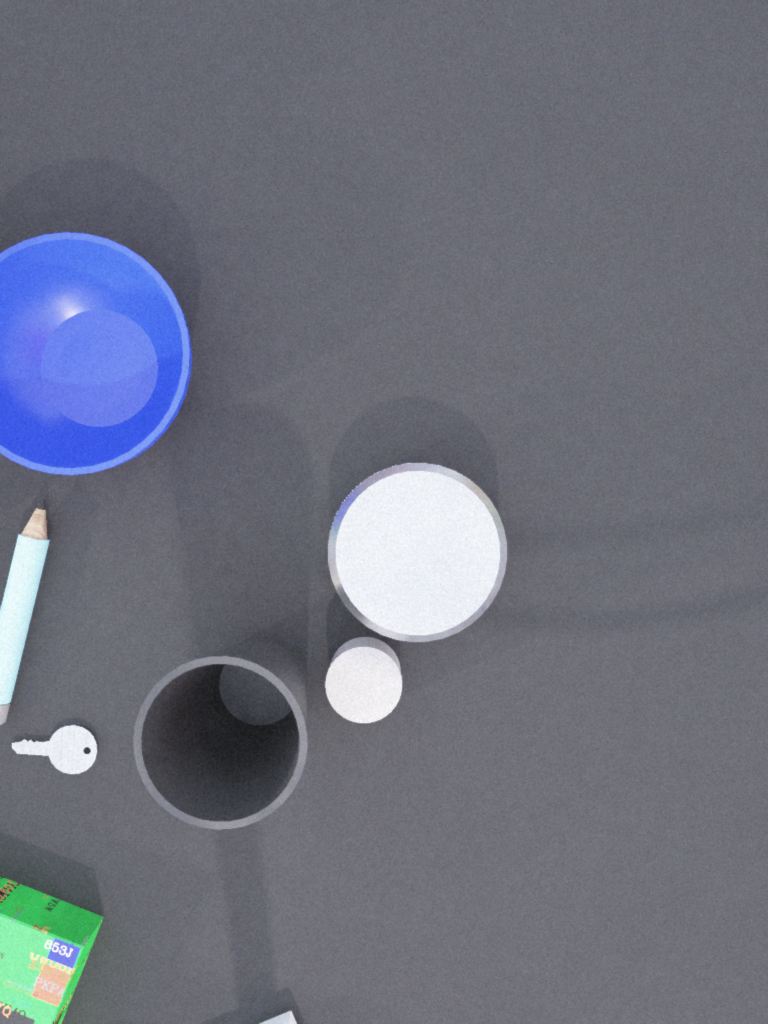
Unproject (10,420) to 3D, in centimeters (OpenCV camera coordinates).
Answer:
(-18.1, -4.4, 37.3)

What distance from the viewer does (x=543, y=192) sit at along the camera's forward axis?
1.293 feet

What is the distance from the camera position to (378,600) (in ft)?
1.19

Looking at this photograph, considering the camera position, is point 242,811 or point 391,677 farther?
point 391,677

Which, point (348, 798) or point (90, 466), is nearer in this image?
point (90, 466)

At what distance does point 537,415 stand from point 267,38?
0.774 feet

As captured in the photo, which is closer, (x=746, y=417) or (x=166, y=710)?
(x=166, y=710)

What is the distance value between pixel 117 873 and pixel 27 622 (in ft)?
0.45

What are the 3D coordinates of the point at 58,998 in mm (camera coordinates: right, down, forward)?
(-157, 234, 371)

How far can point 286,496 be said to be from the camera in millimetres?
396

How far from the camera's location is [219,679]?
0.39 meters

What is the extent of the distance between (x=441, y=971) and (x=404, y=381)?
0.30m

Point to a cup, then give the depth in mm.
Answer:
[225,734], 372 mm

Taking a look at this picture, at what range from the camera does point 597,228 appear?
0.39 m

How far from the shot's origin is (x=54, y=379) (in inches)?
15.40

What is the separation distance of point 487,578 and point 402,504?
53 mm

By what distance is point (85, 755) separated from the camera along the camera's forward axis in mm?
395

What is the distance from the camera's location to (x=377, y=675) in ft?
1.21

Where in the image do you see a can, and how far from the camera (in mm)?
(417, 552), 361 mm
